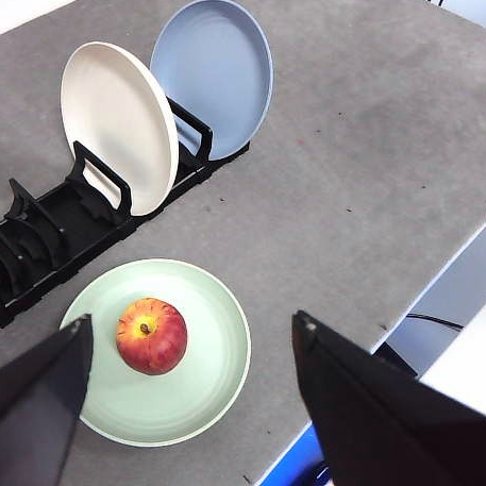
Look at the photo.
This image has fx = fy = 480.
[request] What up/down adjustment of the end effector, in its own frame, centers it on the green plate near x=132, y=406?
A: down by 26 cm
B: up by 26 cm
[reply] A: down by 26 cm
[request] how much further does the gripper need to advance to be level with the apple
A: 14 cm
B: 29 cm
[reply] B: 29 cm
[request] Would a 20 cm advance of the TCP along its approach vector fall short of the green plate?
A: No
B: Yes
[reply] B: Yes
[request] lateral offset of the green plate from the end effector's fingertips.
A: right by 6 cm
B: left by 6 cm
[reply] B: left by 6 cm
[request] Should the end effector go left or right so it's aligned with the apple?
A: right
B: left
[reply] B: left
